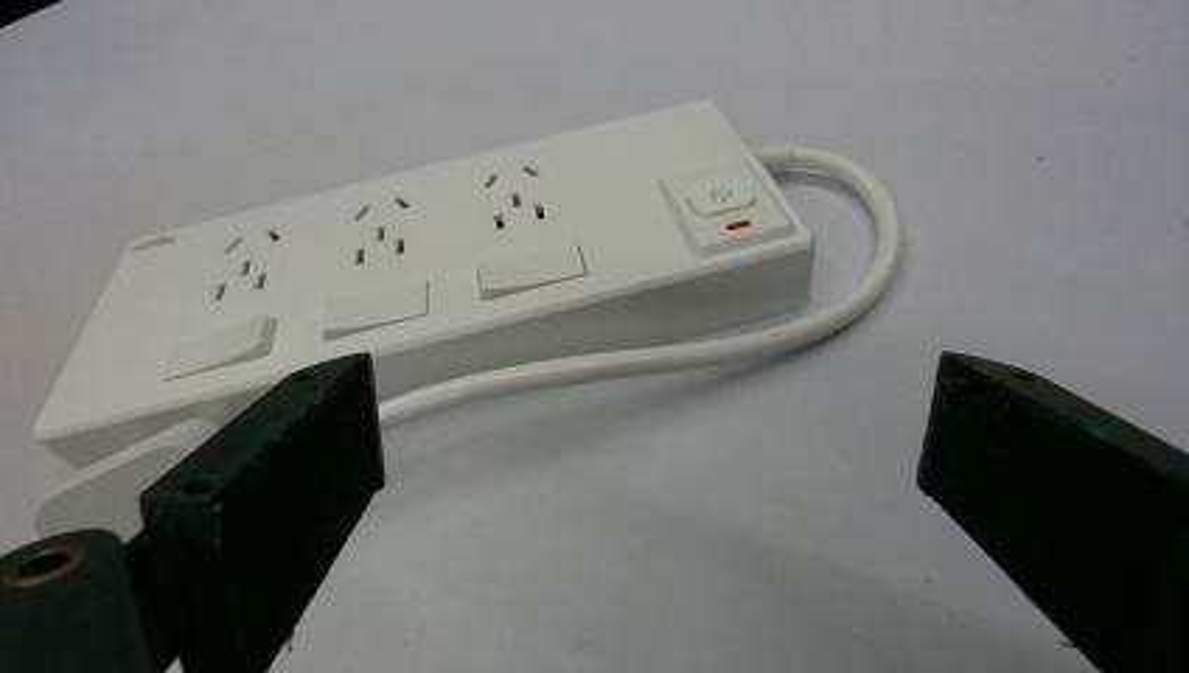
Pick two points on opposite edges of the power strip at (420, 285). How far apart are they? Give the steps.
Physical span ~ 20.9 cm
Edge pixels: (65, 370), (782, 199)
Apparent span = sqrt((782 - 65)**2 + (370 - 199)**2) = 737 px
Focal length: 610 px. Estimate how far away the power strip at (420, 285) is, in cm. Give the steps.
Distance = focal length * physical span / apparent span = 610 * 20.9 / 737 = 17.3 cm
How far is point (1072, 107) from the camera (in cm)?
22.2
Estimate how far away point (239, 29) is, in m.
0.416
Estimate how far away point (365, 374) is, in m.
0.089
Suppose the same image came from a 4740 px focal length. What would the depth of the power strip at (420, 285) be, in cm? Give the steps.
Distance = focal length * physical span / apparent span = 4740 * 20.9 / 737 = 134.4 cm
